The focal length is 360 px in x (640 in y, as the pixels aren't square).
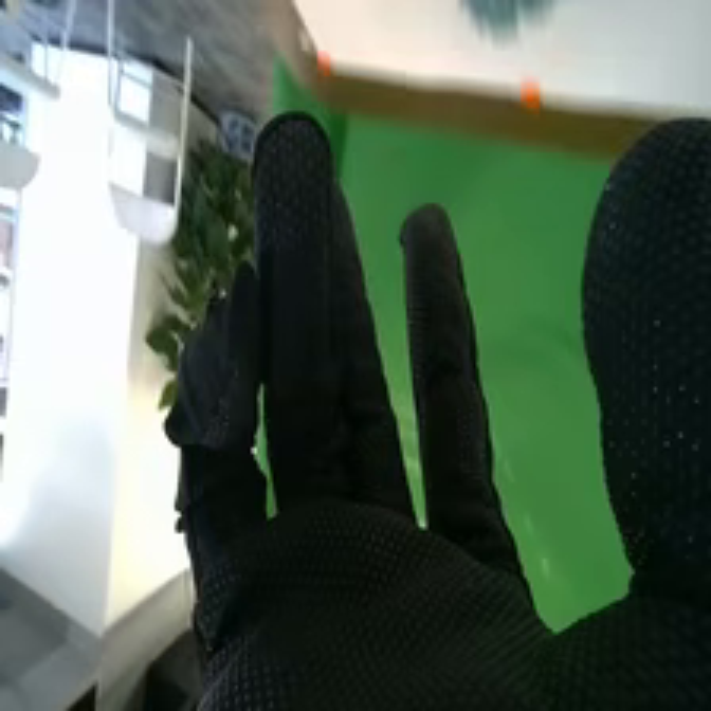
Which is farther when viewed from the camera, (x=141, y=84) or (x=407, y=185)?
(x=141, y=84)

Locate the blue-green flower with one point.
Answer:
(503, 14)

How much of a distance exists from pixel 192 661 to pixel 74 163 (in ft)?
7.17

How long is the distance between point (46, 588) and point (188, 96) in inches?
81.01

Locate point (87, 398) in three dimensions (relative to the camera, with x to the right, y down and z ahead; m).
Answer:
(-1.738, 0.164, 2.276)

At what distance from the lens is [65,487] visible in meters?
2.31

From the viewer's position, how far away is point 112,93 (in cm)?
225.5

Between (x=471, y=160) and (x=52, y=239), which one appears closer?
(x=471, y=160)

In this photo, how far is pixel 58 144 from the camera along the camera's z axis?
229.5cm

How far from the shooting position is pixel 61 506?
2.31 meters

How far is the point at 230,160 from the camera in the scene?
2.47m

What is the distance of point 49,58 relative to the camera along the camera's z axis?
7.554ft

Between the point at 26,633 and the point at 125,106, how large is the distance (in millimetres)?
2062

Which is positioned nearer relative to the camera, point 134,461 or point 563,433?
point 563,433

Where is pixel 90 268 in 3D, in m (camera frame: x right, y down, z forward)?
(-1.709, -0.303, 2.265)

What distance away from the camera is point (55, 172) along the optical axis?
2.30 m

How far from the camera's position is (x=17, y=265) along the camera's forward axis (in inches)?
92.56

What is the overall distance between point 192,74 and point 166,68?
0.17 meters
